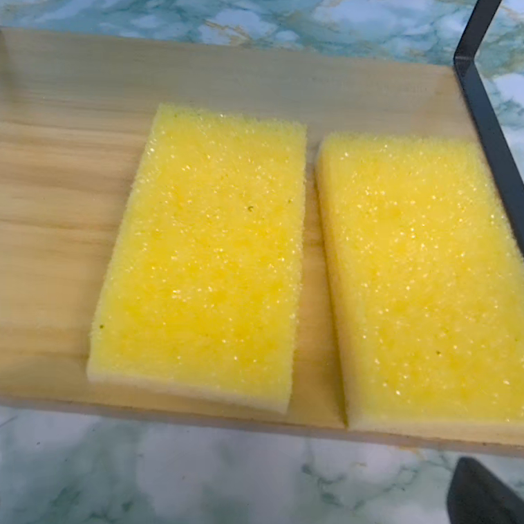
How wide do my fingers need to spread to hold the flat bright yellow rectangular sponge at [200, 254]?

0.068 m

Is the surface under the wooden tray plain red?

No, it's a green and white marble pattern.

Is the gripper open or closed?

It can't be told for sure, as only a dark tip at the bottom right edge might be part of the gripper.

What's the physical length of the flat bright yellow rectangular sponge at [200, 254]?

0.115 m

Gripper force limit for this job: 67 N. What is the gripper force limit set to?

67 N

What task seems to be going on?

Possibly picking up or placing sponges.

